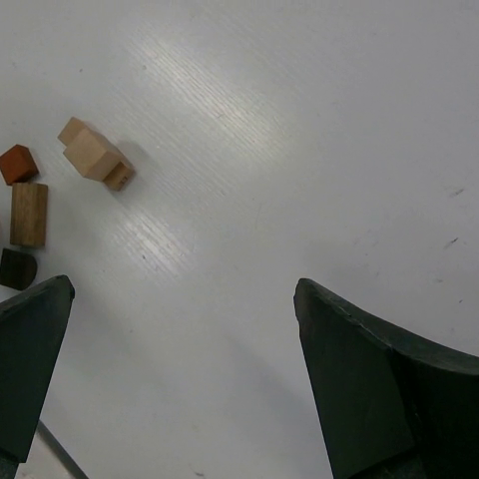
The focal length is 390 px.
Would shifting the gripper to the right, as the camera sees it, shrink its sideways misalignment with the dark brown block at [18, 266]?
no

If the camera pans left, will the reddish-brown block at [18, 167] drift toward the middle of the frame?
yes

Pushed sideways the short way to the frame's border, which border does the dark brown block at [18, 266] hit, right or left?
left

